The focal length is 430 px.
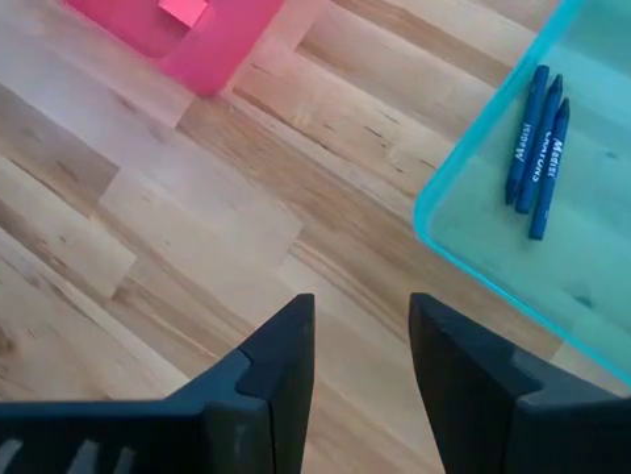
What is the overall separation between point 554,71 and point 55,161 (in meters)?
0.35

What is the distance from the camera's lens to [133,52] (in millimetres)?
321

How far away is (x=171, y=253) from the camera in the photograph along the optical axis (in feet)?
0.97

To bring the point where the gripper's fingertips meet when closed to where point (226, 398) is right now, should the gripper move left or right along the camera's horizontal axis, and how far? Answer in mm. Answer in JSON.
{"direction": "left", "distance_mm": 26}

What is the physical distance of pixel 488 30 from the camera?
0.901 feet

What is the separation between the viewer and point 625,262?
0.24 metres

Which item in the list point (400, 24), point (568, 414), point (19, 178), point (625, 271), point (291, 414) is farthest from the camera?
point (19, 178)

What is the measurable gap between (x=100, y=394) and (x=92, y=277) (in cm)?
8.1

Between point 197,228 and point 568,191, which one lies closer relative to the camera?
point 568,191

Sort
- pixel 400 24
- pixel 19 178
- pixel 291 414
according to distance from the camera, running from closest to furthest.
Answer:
pixel 291 414, pixel 400 24, pixel 19 178

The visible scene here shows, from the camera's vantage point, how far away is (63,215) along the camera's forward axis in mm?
315

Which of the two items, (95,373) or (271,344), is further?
(95,373)

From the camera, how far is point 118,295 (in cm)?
30.0

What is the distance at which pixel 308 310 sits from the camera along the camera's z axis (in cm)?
9.3

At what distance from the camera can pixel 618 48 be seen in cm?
25.8

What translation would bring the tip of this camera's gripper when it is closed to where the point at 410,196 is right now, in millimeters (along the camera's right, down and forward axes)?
(48, -44, 163)

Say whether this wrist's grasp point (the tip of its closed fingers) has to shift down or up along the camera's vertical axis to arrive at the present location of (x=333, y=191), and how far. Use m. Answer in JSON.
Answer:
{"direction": "up", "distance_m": 0.049}

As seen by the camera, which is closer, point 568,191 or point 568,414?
point 568,414

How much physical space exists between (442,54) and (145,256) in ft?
0.80

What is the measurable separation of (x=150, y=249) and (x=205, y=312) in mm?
60

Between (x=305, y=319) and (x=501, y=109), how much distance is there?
0.24 m

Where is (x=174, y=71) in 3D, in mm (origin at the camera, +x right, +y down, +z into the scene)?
(-85, -99, 258)

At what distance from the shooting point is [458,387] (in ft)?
0.25

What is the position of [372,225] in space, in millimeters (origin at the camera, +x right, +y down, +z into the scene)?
(37, -7, 274)

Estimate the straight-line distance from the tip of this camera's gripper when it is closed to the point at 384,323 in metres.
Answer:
0.16

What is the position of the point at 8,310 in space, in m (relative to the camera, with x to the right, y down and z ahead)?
(-0.224, 0.053, 0.314)

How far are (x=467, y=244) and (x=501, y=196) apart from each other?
0.119ft
